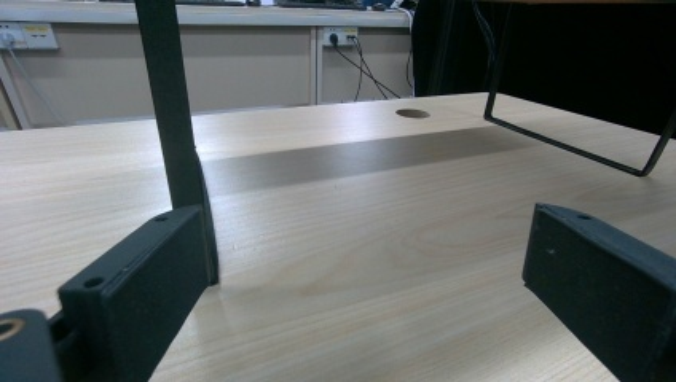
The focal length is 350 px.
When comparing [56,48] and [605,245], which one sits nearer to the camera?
[605,245]

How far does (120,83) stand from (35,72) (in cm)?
24.8

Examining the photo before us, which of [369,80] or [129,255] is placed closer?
[129,255]

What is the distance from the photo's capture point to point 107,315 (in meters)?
0.057

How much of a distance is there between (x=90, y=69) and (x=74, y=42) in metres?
0.092

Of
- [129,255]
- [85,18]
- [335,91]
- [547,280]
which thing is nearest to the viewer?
[129,255]

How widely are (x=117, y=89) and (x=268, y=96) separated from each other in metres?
0.565

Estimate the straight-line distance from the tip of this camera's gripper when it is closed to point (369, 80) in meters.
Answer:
1.613

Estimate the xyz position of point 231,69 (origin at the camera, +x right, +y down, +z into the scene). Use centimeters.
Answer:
(-42.2, -49.3, 138.0)

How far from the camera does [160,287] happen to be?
0.236 ft

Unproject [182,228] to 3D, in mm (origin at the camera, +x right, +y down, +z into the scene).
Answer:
(-37, 9, 83)

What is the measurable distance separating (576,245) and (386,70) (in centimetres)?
168.3

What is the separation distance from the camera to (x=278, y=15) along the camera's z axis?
4.369 feet

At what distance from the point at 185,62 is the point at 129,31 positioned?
0.200 m

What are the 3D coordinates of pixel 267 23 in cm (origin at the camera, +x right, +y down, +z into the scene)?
(-27.1, -65.1, 132.5)

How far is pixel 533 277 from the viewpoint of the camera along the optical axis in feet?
0.318

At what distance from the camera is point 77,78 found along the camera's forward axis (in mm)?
1229

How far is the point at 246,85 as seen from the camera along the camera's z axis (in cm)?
142.8

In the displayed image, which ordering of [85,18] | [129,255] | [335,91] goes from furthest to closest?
[335,91] → [85,18] → [129,255]

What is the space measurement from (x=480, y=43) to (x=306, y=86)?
0.715 metres

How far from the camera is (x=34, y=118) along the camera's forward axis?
1239mm

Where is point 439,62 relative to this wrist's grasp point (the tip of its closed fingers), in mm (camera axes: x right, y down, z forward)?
(375, -499, 1195)

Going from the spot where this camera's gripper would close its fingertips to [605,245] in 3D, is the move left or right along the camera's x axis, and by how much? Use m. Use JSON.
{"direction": "right", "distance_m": 0.048}

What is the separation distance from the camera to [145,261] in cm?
6.7

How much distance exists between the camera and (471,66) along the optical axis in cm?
129.5

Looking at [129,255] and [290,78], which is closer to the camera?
[129,255]

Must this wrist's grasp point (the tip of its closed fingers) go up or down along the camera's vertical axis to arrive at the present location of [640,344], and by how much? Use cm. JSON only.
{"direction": "down", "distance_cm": 2.3}
